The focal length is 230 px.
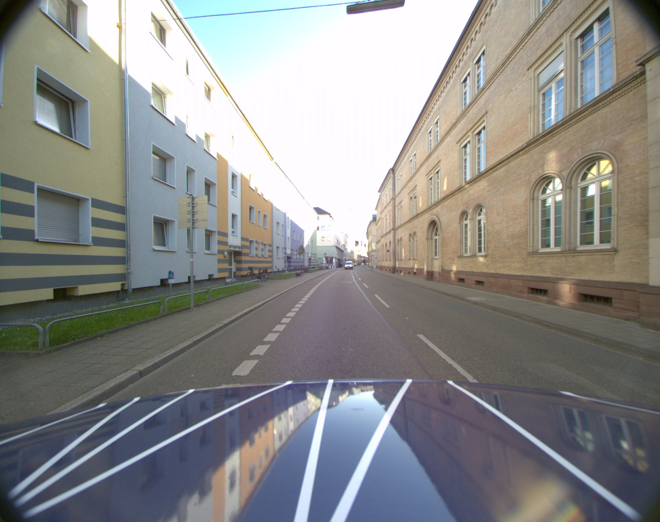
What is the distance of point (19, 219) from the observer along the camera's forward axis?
203 inches

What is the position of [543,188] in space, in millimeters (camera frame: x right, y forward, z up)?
(7625, 8338, 2694)

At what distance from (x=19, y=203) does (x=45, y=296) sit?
7.13ft

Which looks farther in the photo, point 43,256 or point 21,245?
point 43,256

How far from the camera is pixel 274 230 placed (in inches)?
972

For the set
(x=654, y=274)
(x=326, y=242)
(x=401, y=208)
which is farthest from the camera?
(x=326, y=242)

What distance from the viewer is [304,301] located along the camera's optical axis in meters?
9.77

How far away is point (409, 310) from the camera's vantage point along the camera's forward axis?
7.95 metres

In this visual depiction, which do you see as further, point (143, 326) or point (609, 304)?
point (609, 304)

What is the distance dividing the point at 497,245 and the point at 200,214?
39.8ft

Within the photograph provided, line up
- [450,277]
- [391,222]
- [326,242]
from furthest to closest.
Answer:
[326,242], [391,222], [450,277]

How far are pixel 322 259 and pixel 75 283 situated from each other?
198 feet

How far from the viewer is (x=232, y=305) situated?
8590 millimetres

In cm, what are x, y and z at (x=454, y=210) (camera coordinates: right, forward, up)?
(779, 1470, 333)

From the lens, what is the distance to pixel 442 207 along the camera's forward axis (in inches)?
643

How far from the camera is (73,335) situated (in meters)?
4.47

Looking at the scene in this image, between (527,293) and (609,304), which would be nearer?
(609,304)

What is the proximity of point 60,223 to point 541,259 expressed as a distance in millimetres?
14854

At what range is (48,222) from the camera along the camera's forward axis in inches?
233

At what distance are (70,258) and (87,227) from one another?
978 mm

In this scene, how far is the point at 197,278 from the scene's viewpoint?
11643mm

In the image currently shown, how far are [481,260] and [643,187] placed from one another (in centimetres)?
657

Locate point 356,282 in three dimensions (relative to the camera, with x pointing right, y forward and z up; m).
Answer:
(1.86, 17.48, -1.45)
